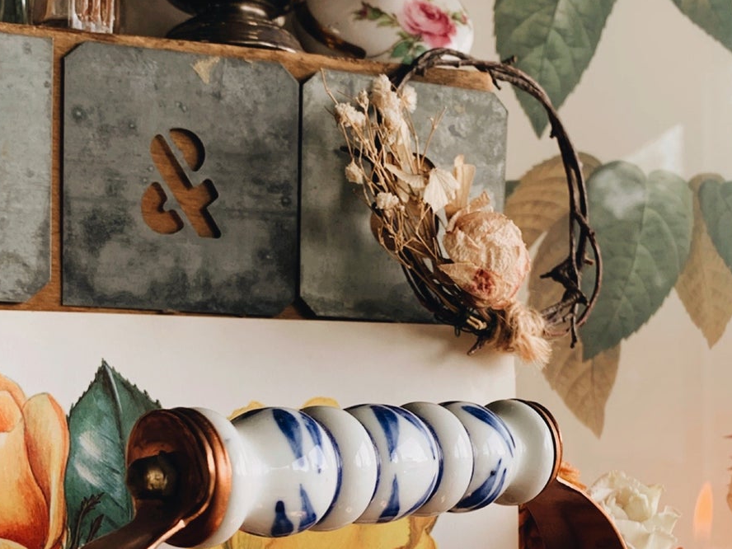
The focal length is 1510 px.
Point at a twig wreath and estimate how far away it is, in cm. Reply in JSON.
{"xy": [465, 224], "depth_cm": 49.1}
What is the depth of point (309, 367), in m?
0.508
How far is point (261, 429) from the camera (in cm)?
35.5
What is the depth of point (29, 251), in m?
0.471
